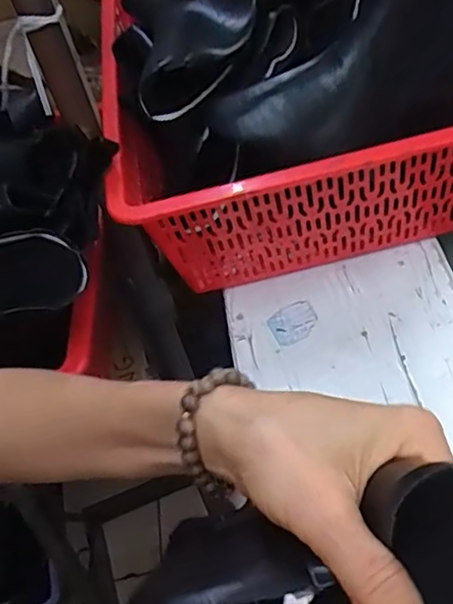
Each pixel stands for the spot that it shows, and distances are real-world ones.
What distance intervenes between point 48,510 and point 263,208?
825 millimetres

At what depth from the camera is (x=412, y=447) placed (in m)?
0.225

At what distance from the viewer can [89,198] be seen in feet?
1.844

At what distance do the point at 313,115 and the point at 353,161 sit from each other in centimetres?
6.5

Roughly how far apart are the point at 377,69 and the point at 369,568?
1.406 ft

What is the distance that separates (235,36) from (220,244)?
18.9cm

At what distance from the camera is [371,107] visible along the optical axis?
0.537 metres

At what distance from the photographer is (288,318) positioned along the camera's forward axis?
0.595 metres

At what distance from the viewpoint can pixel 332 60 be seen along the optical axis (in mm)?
518

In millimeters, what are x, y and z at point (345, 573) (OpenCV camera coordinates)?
(44, 101, 207)

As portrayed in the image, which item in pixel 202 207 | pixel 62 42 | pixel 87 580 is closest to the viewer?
pixel 202 207

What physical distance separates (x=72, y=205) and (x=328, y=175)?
0.732 feet

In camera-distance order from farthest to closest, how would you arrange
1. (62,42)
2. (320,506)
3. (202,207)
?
(62,42) > (202,207) > (320,506)

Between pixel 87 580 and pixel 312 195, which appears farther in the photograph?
pixel 87 580

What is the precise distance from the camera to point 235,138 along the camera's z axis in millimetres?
544

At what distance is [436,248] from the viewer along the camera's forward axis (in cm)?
61.1

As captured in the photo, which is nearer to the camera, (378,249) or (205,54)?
(205,54)

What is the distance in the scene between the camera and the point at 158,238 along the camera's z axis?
56.3 cm

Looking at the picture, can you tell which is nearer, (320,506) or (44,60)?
(320,506)

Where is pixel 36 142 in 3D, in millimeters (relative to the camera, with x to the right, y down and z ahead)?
(-154, -130, 541)

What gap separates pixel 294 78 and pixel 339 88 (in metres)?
0.041

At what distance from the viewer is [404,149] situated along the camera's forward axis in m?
0.496

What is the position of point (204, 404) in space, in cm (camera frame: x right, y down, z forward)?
(-0.8, 4.6, 26.0)
